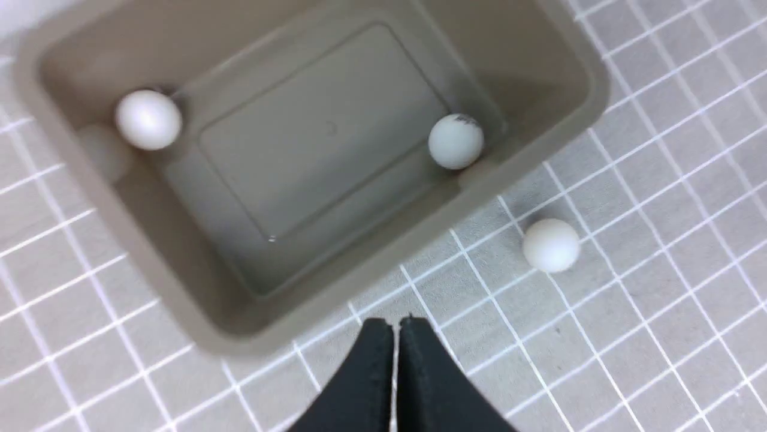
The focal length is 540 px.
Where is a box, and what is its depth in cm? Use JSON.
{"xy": [121, 216], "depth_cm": 29.5}
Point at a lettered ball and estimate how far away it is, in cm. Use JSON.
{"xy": [456, 140], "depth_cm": 39.9}
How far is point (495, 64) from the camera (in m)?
0.42
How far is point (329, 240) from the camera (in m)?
0.40
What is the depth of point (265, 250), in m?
0.39
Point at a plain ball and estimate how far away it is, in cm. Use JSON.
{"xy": [148, 119], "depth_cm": 36.0}
